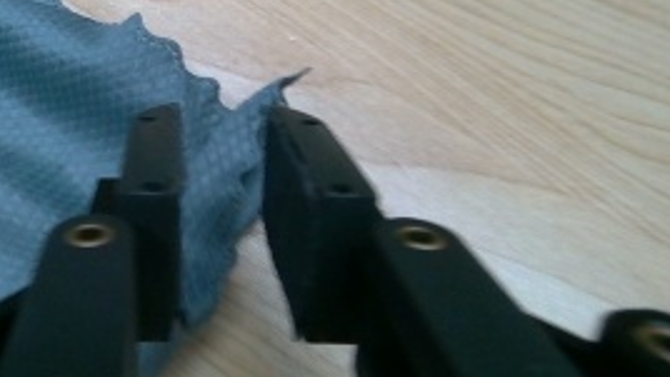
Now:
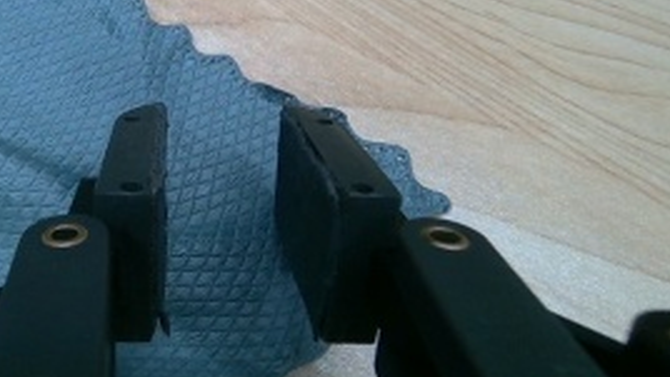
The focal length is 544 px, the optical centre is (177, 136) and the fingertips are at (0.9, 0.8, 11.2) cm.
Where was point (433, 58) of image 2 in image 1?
[500, 124]
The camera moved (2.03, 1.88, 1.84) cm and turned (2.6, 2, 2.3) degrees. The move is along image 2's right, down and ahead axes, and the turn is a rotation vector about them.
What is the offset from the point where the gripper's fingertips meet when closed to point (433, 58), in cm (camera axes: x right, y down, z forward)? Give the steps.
In image 1: (500, 124)
Lens distortion: small
Corrected for the turn = (500, 124) rotated by (-2.6, -2, -2.3) degrees = (474, 136)
Disparity in y = 136 - 58 = 78 px
Pixels from centre = 136 - 136 = 0 px
Depth = (focal length * move down - pixels from centre * move ahead) / disparity = (544 * 1.88 - 0 * 1.84) / 78 = (1022.72 - 0) / 78 = 1022.72 / 78 = 13.1 cm
Right of the camera = (x - centre x) * depth / focal length = (433 - 177) * 13.1 / 544 = 6.2 cm
Down from the camera = (y - centre y) * depth / focal length = (58 - 136) * 13.1 / 544 = -1.9 cm
From the fingertips = (right, down, depth) - fingertips = (6.2, -1.9, 13.1) - (0.9, 0.8, 11.2) = (5.3, -2.7, 1.9) cm
Would closing now pinch that exact spot? no
